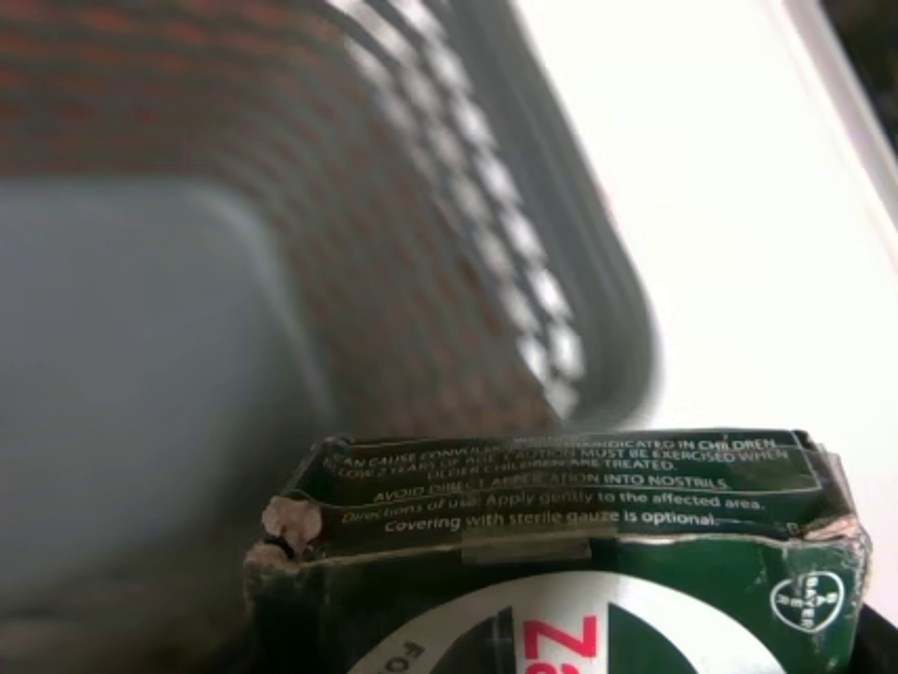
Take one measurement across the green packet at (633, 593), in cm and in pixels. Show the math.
Actual size ≈ 6.1 cm
Opposite edges: (248, 593), (861, 593)
Apparent size = 861 - 248 = 613 px
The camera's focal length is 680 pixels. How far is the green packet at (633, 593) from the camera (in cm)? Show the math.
Depth = focal length * actual size / apparent size = 680 * 6.1 / 613 = 6.8 cm
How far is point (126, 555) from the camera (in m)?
0.372
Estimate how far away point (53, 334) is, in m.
0.381
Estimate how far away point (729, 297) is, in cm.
56.5
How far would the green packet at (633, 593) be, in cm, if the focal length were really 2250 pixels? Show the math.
Depth = focal length * actual size / apparent size = 2250 * 6.1 / 613 = 22.4 cm
